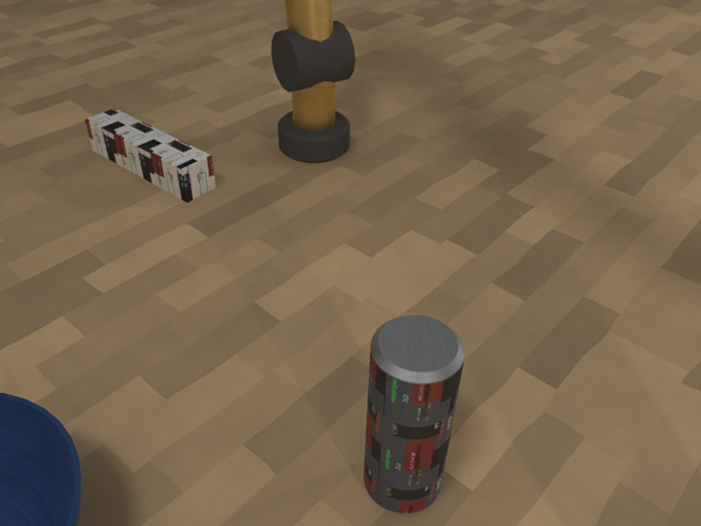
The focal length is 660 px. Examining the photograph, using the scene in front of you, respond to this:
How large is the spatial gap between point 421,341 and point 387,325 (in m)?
0.022

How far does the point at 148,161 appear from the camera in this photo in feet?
2.398

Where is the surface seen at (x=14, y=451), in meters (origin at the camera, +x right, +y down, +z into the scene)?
(-0.217, 0.122, 0.426)

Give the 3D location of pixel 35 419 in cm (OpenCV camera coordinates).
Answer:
(-19.7, 9.8, 41.2)

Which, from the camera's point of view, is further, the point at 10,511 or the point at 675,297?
the point at 675,297

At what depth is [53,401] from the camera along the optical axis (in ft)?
1.643

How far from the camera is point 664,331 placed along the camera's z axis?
57.4 cm

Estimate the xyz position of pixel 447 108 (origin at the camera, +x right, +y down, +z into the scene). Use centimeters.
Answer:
(13.5, -21.6, 92.3)

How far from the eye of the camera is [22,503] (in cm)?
42.0

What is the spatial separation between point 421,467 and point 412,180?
430 mm

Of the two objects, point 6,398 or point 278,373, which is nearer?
point 6,398

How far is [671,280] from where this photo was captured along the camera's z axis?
2.069ft

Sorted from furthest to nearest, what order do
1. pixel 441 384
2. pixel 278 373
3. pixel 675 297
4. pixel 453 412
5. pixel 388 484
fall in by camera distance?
1. pixel 675 297
2. pixel 278 373
3. pixel 388 484
4. pixel 453 412
5. pixel 441 384

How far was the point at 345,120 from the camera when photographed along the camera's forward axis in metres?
0.808

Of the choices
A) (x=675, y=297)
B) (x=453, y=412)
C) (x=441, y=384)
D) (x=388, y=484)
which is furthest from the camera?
(x=675, y=297)

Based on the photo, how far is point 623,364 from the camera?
54.2 centimetres

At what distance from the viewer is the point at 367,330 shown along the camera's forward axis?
0.568 m

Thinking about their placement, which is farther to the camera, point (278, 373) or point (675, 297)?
point (675, 297)

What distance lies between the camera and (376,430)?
0.392 metres

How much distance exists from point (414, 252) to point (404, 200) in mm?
95

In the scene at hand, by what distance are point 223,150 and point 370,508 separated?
513 millimetres

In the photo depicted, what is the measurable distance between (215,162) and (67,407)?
37.6cm

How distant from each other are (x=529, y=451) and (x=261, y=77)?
2.350ft
